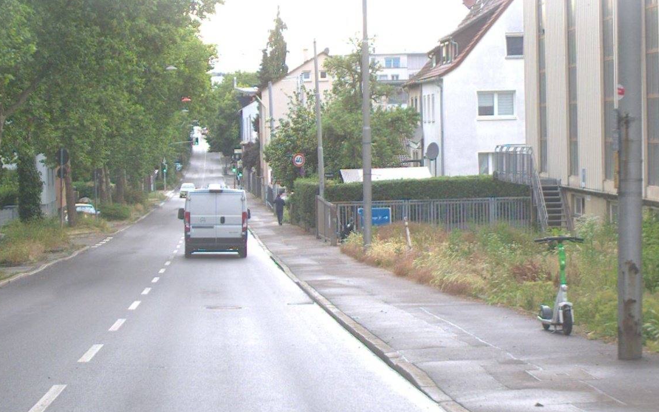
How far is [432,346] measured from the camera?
2220 cm

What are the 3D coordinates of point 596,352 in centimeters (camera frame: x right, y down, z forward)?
(270, 147, 2022)

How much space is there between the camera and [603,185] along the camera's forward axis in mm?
61886

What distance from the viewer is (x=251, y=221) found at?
208 feet

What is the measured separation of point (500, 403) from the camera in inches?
631

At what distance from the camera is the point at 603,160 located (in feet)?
203

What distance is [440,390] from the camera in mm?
17703

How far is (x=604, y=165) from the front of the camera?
6184cm

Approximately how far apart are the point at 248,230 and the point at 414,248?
43.4 feet

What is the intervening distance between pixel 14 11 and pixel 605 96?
2500 centimetres

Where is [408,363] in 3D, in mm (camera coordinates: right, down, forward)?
(812, 1608, 20503)

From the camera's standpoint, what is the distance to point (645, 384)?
55.8 feet

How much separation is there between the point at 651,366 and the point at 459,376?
70.3 inches

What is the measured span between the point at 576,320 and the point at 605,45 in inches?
1520

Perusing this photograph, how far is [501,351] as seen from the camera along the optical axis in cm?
2084

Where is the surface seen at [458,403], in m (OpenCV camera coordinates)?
(1.06, 1.62, 16.47)
